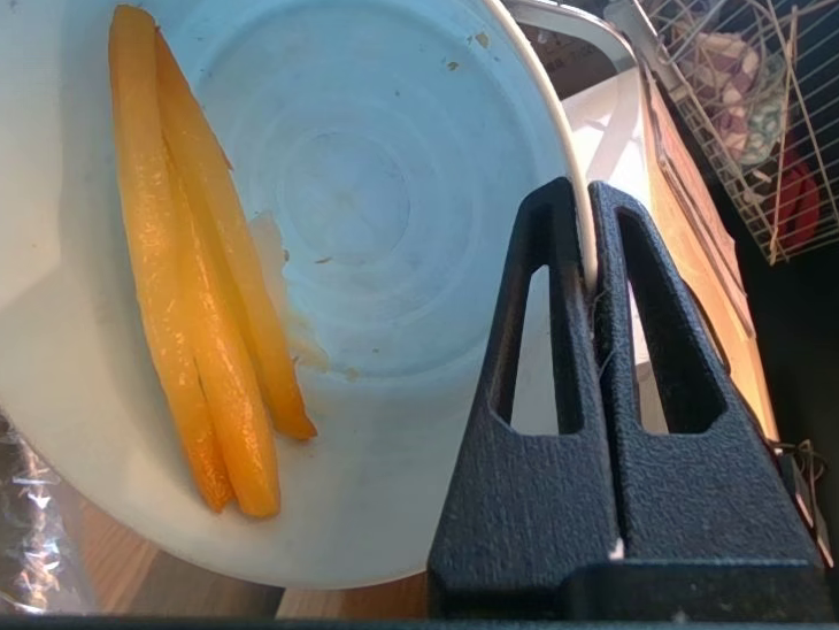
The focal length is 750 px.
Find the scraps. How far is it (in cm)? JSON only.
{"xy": [199, 274], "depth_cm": 14.9}
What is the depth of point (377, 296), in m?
0.174
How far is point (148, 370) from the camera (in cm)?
16.2
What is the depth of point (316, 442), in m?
0.164
